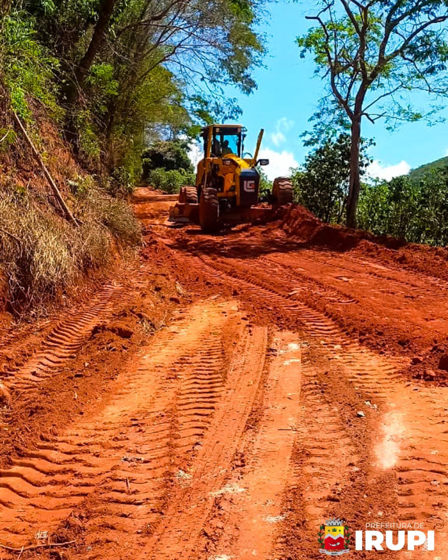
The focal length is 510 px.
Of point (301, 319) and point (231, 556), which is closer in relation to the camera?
point (231, 556)

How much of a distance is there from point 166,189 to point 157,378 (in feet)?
95.9

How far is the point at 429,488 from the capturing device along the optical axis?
2.89 m

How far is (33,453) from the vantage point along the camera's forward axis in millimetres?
3572

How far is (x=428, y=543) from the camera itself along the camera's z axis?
8.09 feet

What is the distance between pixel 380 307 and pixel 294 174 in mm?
13023

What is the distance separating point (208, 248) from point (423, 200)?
5777mm

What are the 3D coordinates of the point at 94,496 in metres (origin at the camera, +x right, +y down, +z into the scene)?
(-0.77, 1.30, 3.07)

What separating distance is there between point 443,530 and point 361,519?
15.6 inches

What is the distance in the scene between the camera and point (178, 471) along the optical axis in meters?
3.31

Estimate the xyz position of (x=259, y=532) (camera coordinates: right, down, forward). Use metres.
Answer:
(0.19, 1.32, 2.67)

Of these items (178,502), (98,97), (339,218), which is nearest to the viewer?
(178,502)

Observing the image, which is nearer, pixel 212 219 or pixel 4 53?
pixel 4 53

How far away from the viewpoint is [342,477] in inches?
122

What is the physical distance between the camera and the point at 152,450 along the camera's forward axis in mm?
3586

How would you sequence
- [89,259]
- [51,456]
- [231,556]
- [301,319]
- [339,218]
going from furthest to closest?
[339,218] > [89,259] > [301,319] > [51,456] > [231,556]

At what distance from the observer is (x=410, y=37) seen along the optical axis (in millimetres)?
13641

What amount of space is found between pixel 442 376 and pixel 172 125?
27.9 meters

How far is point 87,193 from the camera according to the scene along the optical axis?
962 centimetres

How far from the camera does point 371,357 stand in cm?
514

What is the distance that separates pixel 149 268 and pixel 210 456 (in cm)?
610

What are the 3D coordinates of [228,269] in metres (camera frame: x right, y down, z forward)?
(0.09, -0.21, 9.71)

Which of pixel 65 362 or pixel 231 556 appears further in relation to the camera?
pixel 65 362
